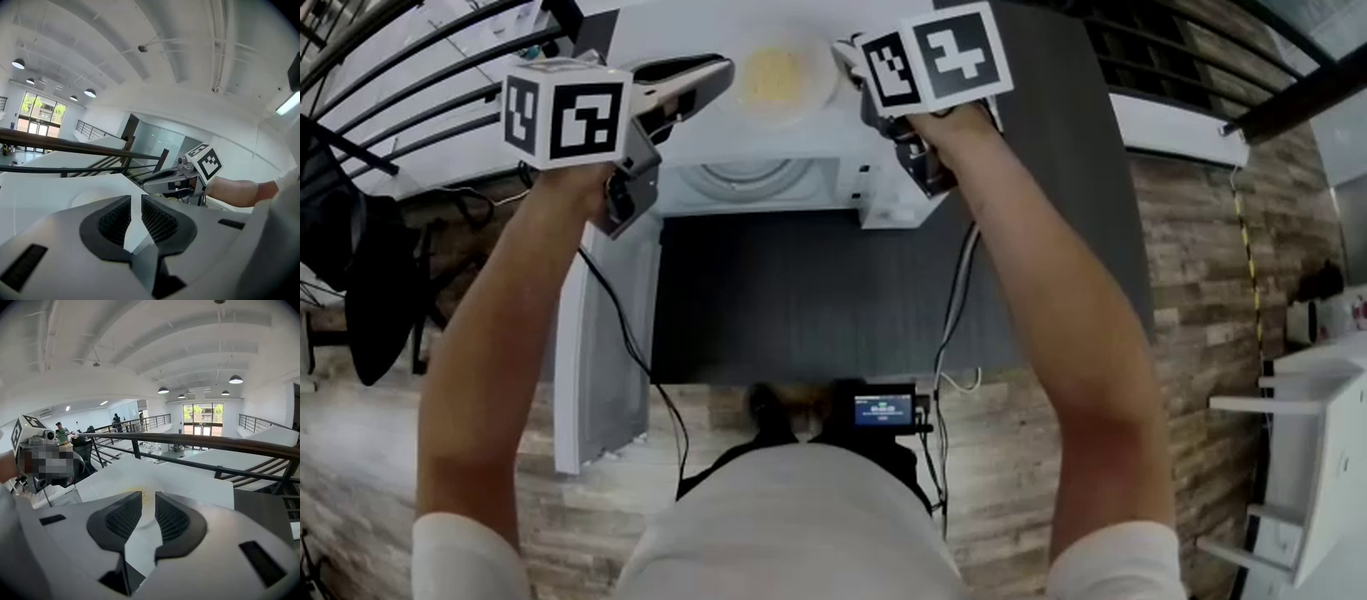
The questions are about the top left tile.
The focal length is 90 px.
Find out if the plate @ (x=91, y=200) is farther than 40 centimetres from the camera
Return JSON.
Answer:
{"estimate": false}
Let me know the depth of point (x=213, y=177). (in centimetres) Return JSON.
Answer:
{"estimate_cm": 18.3}
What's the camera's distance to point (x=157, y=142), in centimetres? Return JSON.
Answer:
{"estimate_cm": 472.2}
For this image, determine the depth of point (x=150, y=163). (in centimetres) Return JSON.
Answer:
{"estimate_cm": 450.0}
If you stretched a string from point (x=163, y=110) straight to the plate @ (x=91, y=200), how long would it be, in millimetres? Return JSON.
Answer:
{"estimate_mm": 3076}
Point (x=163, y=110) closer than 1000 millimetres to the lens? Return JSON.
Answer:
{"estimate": false}
